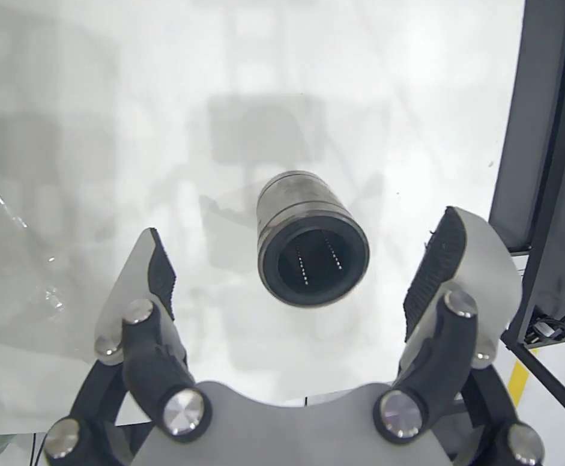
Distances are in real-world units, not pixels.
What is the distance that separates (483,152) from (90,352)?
1.080ft

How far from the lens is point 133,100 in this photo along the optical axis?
0.521 feet

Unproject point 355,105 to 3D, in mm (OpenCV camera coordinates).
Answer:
(44, -77, 166)

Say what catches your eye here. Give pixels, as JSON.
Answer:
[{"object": "dark metal cylinder", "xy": [311, 244]}]

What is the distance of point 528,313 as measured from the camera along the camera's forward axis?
1.688 ft

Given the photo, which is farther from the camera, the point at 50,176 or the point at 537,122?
the point at 537,122

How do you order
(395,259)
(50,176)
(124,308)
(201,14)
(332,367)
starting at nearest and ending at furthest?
1. (124,308)
2. (201,14)
3. (50,176)
4. (395,259)
5. (332,367)

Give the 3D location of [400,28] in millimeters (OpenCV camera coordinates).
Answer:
(67, -117, 148)

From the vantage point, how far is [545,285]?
492mm

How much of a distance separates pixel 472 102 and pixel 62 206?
0.268 metres

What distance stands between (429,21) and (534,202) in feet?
2.558

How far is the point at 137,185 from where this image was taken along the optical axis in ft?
0.590

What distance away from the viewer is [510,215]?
70.6 centimetres

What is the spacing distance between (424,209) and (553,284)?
52.7cm

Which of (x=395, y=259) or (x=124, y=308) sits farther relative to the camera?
(x=395, y=259)

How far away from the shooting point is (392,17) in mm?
145

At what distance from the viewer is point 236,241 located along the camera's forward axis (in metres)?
0.200

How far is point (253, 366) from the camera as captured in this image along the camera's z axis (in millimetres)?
252
